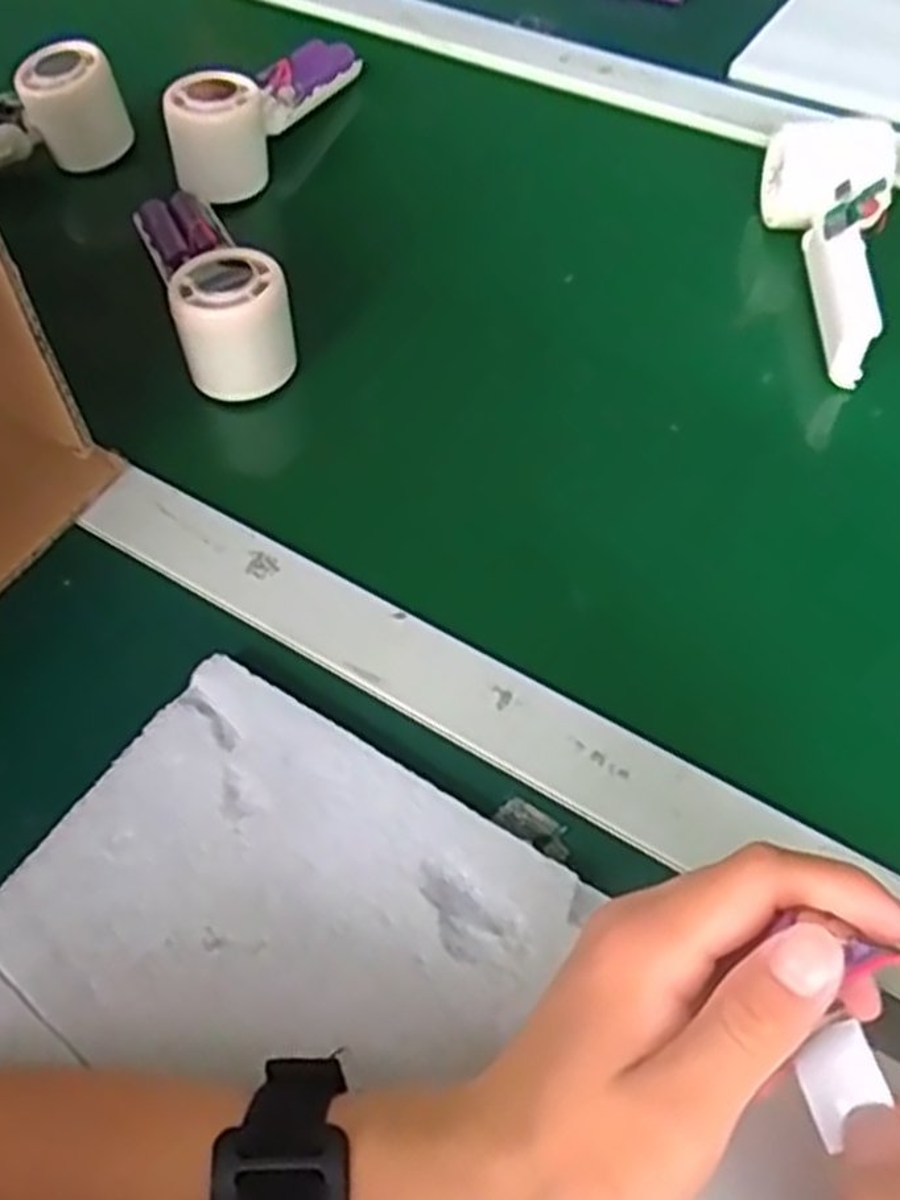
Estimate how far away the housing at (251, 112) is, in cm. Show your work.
Edges: (163, 120), (363, 65)
Real size: about 12.6 cm
Size in the image = sqrt((363 - 163)^2 + (120 - 65)^2) = 207 px
Focal length: about 1040 px
Distance from the camera = focal length * real size / size in the image = 1040 * 12.6 / 207 = 63.3 cm
